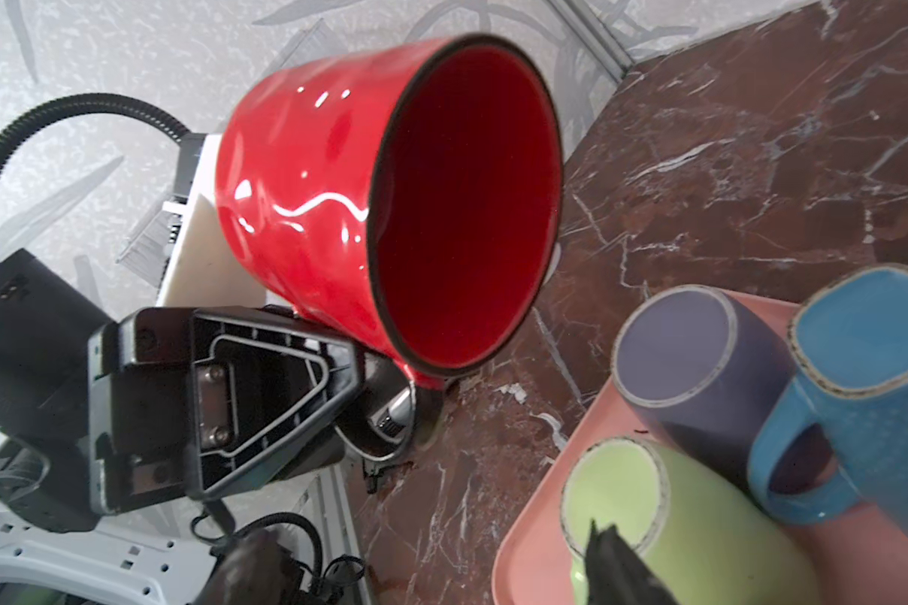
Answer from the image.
Q1. With a forward move of 10 centimeters, do the fingertips end up beyond where they'd be level with the pink tray at (888,582)?
A1. Yes

Q2. Do the gripper's fingertips sit more than 50 centimeters away from the handle at (807,507), measured in a straight line?
A2. No

Q3. With the gripper held still, toward which side of the image should the pink tray at (888,582) be moved to come in line with it?
A3. Left

